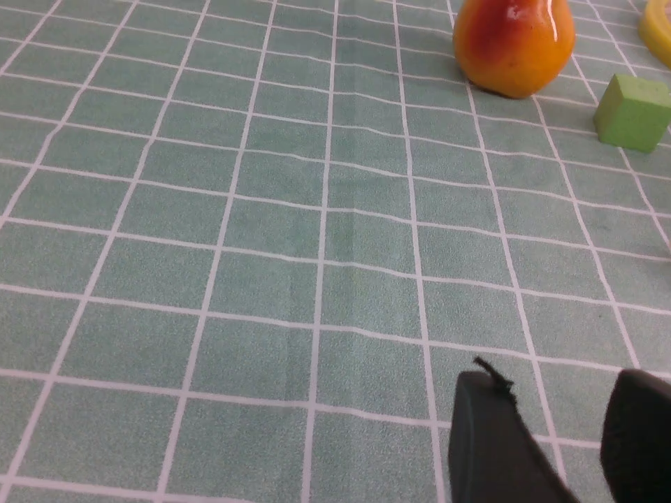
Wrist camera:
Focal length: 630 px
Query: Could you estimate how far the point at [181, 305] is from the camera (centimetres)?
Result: ~26.4 cm
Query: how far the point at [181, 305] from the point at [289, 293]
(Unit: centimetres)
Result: ~4.8 cm
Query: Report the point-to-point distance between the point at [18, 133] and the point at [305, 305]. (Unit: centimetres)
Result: ~17.9 cm
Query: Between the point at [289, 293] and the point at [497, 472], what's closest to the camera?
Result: the point at [497, 472]
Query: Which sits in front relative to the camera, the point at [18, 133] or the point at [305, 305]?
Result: the point at [305, 305]
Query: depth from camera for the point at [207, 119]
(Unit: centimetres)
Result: ~36.3 cm
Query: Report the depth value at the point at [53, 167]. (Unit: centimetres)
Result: ~31.0 cm
